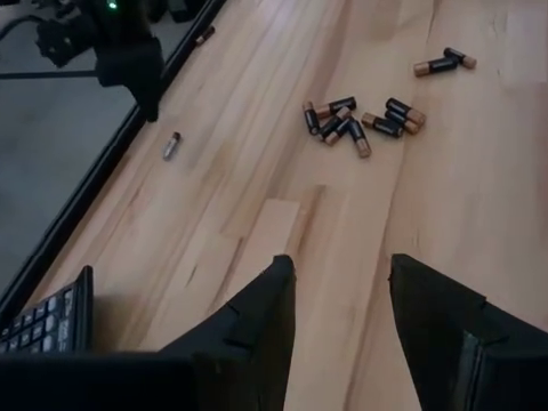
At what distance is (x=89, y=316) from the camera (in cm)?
36.6

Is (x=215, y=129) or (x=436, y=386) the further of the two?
(x=215, y=129)

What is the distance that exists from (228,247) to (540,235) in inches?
11.43

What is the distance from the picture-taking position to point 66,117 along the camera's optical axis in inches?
94.67

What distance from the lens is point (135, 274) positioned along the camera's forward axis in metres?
0.419

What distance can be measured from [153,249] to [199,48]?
0.383 m

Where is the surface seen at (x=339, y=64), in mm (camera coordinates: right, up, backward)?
(90, 192, -497)

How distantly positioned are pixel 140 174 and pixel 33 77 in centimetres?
303.4

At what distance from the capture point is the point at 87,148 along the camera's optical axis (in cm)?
213.4

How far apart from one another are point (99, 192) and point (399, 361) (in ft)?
1.421

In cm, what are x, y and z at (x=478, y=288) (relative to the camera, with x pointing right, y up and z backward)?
(16.6, -6.7, -28.6)

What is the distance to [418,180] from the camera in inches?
14.12

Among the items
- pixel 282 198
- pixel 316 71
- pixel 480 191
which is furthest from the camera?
pixel 316 71

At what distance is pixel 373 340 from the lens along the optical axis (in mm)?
294

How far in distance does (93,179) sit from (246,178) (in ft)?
0.723

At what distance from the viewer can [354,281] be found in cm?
32.6

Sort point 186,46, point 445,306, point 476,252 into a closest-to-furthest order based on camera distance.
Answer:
point 445,306 → point 476,252 → point 186,46

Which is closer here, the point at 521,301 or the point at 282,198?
the point at 521,301

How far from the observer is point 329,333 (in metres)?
0.309

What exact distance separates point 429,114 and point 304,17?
0.988 feet

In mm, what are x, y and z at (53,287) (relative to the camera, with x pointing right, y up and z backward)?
(-259, -96, -451)

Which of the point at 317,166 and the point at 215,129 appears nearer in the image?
the point at 317,166

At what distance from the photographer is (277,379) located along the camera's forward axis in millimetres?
79
